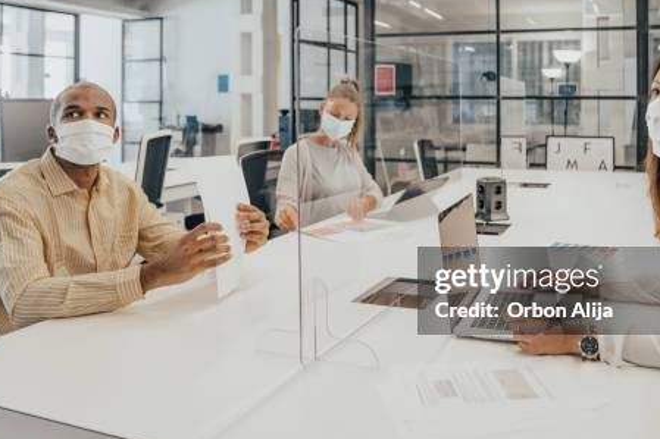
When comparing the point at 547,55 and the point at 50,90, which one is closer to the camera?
the point at 547,55

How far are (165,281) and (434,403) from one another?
0.76m

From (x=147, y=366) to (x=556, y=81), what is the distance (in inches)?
261

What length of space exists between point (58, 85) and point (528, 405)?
34.4 ft

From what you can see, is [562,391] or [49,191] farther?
[49,191]

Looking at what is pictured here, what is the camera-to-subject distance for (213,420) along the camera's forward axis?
110 centimetres

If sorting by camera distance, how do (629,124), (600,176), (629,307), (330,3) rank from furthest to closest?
(330,3)
(629,124)
(600,176)
(629,307)

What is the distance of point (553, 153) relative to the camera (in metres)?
5.96

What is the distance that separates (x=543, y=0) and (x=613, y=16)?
1148 mm

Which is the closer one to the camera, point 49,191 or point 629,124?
point 49,191

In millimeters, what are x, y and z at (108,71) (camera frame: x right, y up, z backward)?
(-3481, 2330, -10939)

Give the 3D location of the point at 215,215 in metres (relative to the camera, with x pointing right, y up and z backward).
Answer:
(-0.26, 0.01, -1.62)

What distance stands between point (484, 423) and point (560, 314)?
424 millimetres

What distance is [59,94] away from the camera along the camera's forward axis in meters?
2.03

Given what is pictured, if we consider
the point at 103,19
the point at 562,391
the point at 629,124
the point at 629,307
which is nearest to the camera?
the point at 562,391

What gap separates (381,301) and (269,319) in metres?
0.29

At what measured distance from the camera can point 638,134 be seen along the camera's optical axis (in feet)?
22.4

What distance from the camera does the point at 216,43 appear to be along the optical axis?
10.2m

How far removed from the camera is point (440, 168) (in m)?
2.13

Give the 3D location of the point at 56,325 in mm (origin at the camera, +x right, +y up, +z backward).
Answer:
(-597, -231, -1548)

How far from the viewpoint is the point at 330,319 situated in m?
1.47

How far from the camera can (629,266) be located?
78.9 inches

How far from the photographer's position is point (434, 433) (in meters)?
1.05
